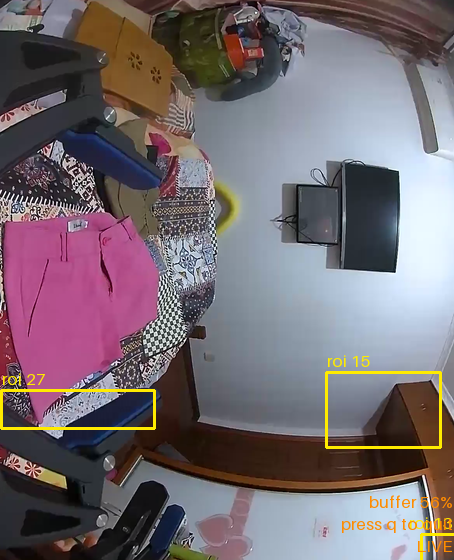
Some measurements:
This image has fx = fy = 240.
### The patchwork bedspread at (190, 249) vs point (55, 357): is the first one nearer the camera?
no

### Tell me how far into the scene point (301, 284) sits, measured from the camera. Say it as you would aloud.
one hundred sixty-nine centimetres

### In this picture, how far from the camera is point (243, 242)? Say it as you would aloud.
one hundred seventy-two centimetres

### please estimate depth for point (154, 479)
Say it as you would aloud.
one hundred four centimetres

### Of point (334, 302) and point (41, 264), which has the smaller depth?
point (41, 264)

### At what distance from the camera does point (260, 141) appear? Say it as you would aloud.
one hundred forty-seven centimetres

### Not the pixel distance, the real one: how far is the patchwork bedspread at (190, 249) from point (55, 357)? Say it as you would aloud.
sixty-nine centimetres

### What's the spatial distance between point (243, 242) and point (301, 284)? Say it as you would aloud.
fifty-two centimetres

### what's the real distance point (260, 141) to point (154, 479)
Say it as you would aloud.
two hundred thirty-four centimetres

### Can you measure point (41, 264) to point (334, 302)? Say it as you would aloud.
one hundred seventy-five centimetres

